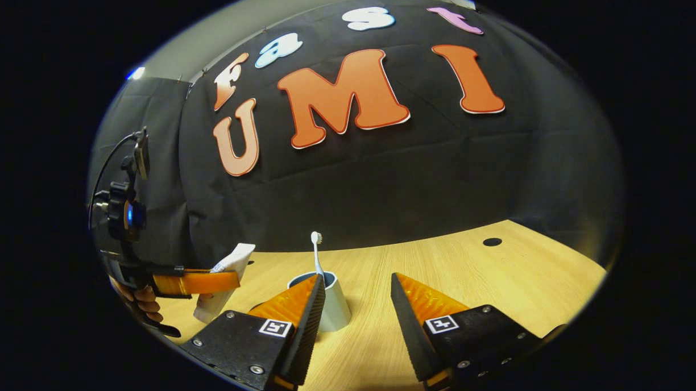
The camera sees the spot at (351, 190) at a depth of 56.7 cm.
Depth-wise, of the spot at (415, 269) and the spot at (292, 183), the nearer is the spot at (415, 269).
The estimated distance from the spot at (265, 312) to the spot at (415, 269) is 40.3 cm.
Looking through the camera, the spot at (355, 155) is about 52.6 cm away.
Ranking the spot at (328, 267) and the spot at (265, 312) by depth, the farther comes out as the spot at (328, 267).
The spot at (420, 86) lies at roughly 39.6 cm from the camera.
The spot at (292, 183) lies at a distance from the spot at (355, 155) of about 24.7 cm.
Measured in 3D, the distance from the spot at (351, 190) to the spot at (328, 267) is 28.3 cm.
